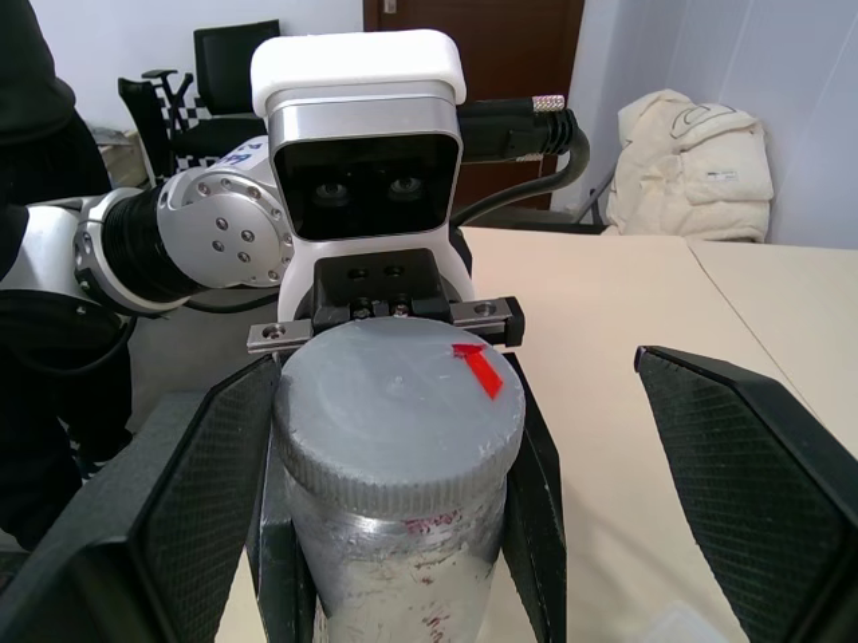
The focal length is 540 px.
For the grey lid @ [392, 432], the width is 4 cm.
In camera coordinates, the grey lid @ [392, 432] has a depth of 9 cm.
